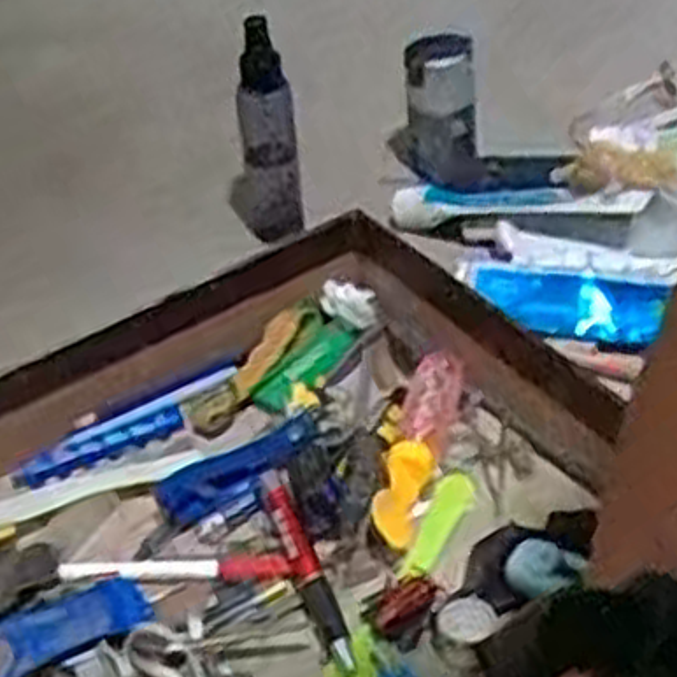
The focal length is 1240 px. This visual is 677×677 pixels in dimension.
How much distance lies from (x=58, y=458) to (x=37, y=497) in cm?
2.7

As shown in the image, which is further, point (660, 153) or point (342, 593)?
point (660, 153)

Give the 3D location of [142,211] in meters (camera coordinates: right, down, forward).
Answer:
(-0.150, -0.097, 0.945)

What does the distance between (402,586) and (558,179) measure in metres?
0.34

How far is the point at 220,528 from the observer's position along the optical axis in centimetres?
62.9

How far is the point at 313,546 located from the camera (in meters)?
0.62

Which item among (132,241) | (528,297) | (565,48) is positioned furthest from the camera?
(565,48)

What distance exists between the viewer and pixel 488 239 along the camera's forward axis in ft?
2.65

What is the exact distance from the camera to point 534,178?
0.81 meters

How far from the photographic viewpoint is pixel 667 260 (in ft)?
2.47

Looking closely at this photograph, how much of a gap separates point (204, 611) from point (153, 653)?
35 mm

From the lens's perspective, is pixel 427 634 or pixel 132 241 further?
pixel 132 241

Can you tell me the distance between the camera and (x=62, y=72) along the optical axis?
1019 mm

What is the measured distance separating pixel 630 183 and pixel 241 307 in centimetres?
25.9

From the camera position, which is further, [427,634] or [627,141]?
[627,141]

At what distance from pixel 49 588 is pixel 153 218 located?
41.8 centimetres

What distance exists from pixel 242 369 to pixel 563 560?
21.8 centimetres

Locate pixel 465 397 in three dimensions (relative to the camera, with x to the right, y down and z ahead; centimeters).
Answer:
(7.0, 3.2, 67.9)

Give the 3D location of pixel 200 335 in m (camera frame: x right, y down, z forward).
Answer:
(-0.078, -0.002, 0.703)

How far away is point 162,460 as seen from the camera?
0.66m

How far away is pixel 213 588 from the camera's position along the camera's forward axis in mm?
599

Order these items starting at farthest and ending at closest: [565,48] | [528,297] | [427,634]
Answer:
[565,48] → [528,297] → [427,634]

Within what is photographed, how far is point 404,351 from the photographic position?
71.6 centimetres
